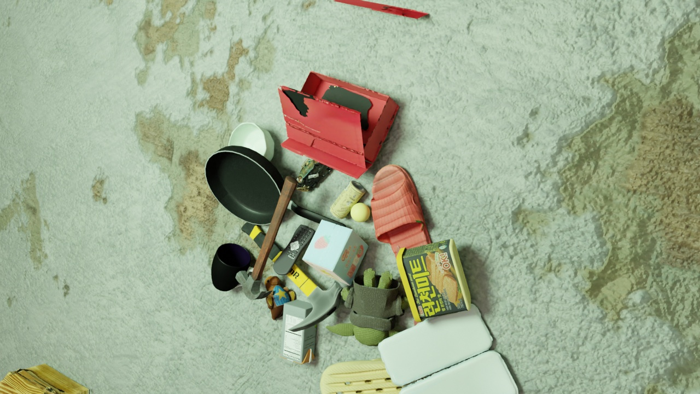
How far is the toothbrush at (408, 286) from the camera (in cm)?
96.9
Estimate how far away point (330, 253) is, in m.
0.977
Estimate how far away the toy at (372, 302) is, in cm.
99.8
